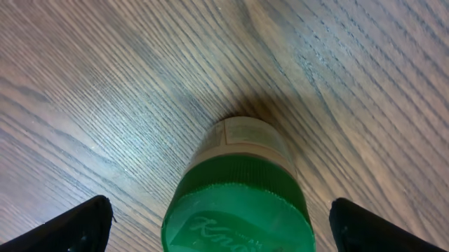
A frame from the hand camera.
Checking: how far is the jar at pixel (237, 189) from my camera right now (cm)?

approximately 8.4 cm

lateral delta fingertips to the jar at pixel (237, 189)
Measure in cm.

0.5 cm to the right

